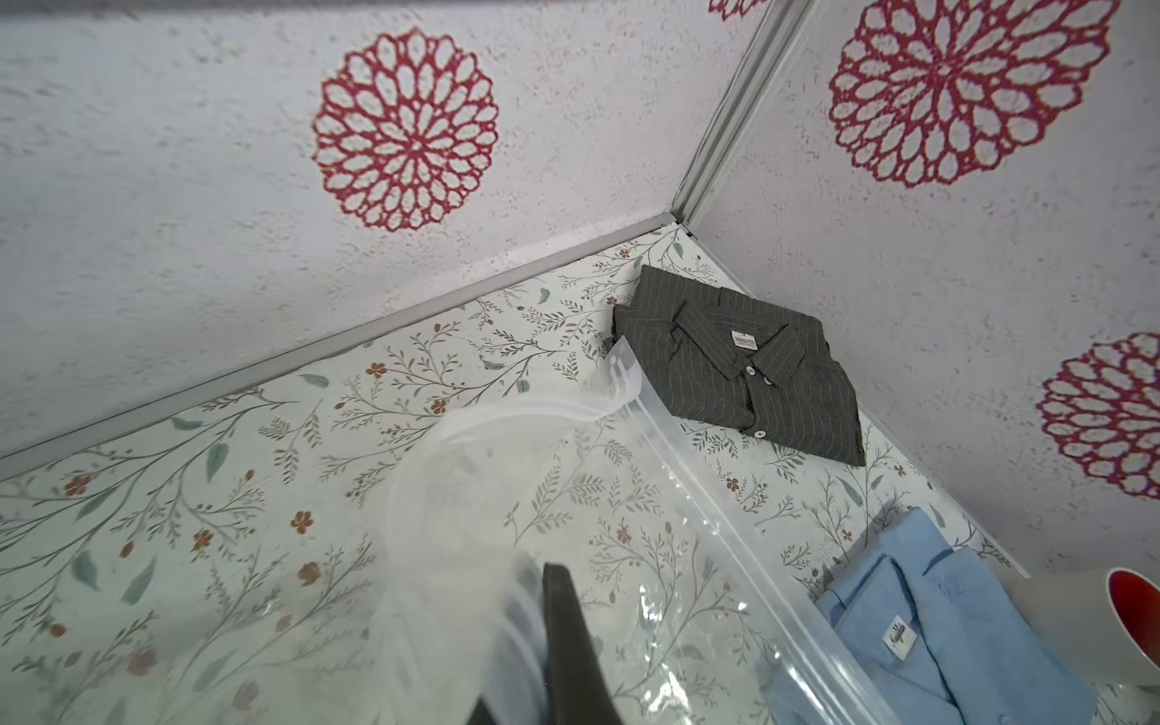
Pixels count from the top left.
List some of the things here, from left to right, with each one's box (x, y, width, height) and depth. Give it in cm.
1. folded dark gray shirt: [613, 266, 252, 200]; 48.7 cm
2. folded blue shirt: [758, 509, 338, 216]; 37.1 cm

